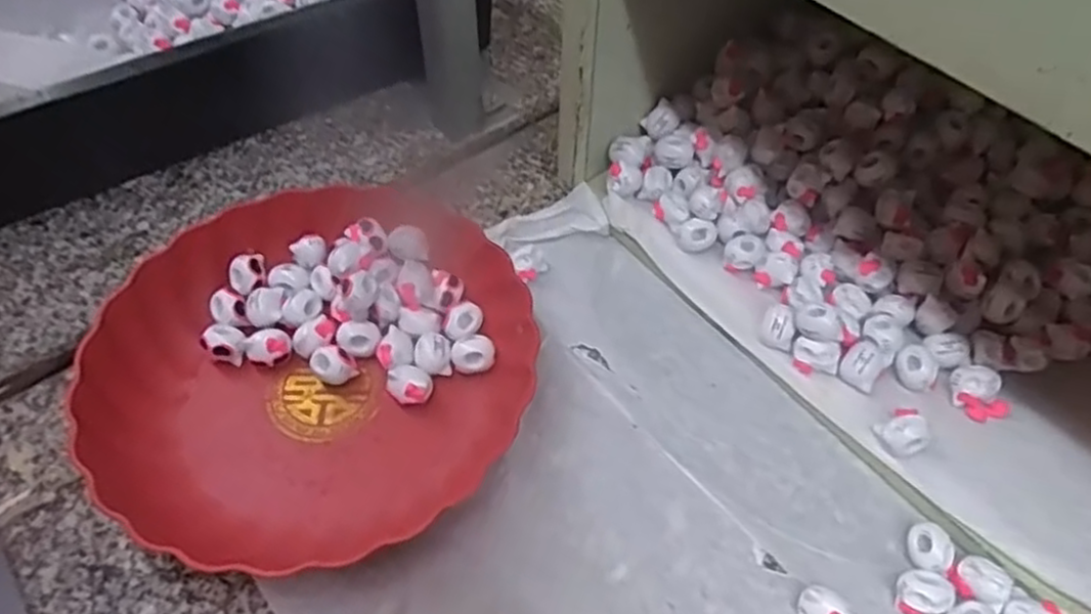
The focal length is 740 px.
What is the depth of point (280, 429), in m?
0.406
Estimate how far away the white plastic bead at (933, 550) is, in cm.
38.4
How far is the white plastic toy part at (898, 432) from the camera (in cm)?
40.5
